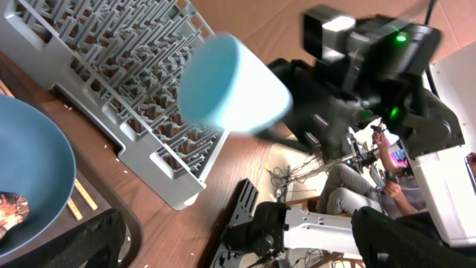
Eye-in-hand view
how much further forward from the fingertips to the light-blue cup located at x=235, y=99
Measure in metres.
Roughly 0.096 m.
Which vertical way does the arm shift, in its camera's picture, to aim straight at the light-blue cup located at x=235, y=99?
Up.
